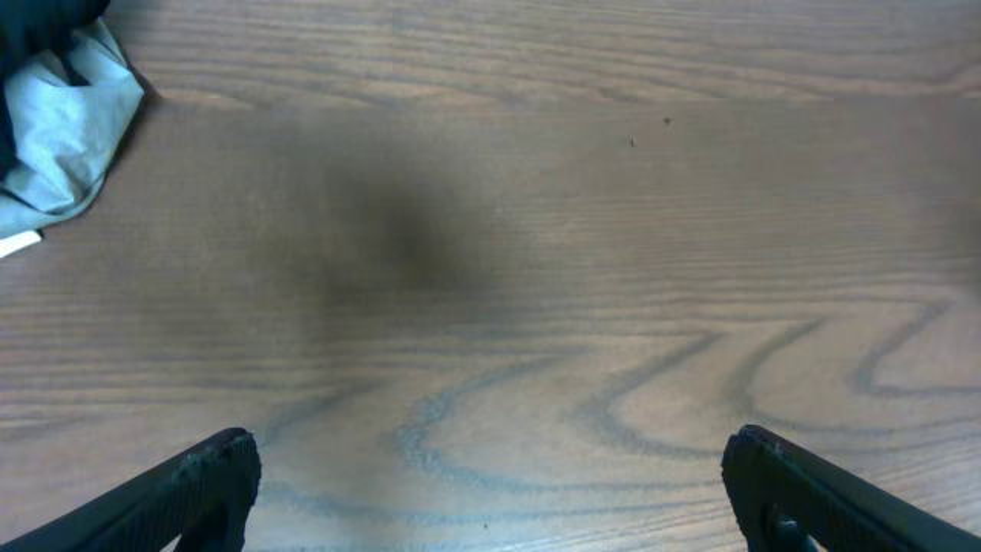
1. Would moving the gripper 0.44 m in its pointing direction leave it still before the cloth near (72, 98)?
no
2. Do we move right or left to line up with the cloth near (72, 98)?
left
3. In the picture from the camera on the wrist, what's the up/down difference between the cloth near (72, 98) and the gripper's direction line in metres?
up by 0.044
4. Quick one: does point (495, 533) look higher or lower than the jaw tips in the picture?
lower
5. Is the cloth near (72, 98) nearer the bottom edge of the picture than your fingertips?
no
